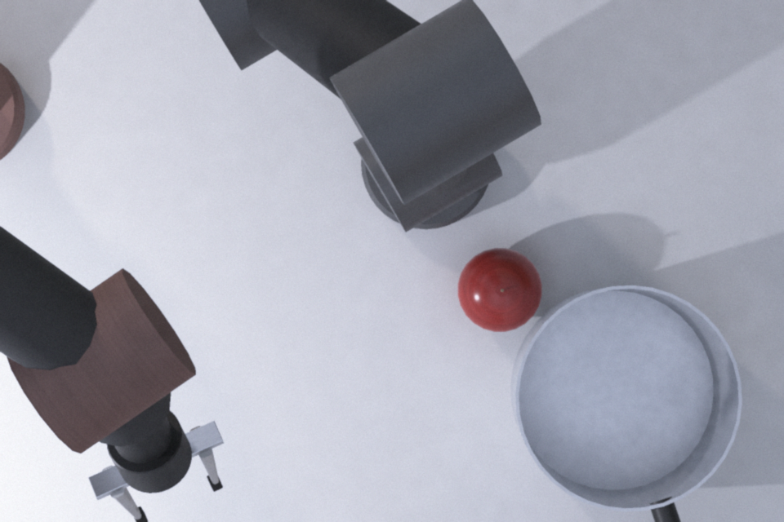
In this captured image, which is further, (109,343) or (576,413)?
(576,413)

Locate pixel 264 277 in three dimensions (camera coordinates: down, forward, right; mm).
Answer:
(16, 1756, -121)

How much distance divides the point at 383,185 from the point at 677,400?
1.204 feet

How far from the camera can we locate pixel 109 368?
4.005 feet

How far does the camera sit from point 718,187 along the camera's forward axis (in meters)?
1.757

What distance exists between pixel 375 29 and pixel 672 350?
669 mm

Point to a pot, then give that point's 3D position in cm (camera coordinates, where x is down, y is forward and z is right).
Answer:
(626, 398), at (13.0, 175.2, 22.1)

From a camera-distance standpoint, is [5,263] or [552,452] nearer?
[5,263]

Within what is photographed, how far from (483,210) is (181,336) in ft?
1.013

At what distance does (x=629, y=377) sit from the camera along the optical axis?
175.2 centimetres

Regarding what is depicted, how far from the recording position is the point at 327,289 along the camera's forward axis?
175.6cm

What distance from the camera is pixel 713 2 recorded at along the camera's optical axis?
175.7 centimetres

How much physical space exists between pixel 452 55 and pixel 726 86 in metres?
0.689

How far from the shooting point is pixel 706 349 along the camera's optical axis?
1.740 metres

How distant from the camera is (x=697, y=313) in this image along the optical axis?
1.642m

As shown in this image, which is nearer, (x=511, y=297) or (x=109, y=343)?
(x=109, y=343)

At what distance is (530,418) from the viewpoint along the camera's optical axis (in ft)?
5.747

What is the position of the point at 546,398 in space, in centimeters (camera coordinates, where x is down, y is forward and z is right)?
(13.0, 175.2, 14.6)
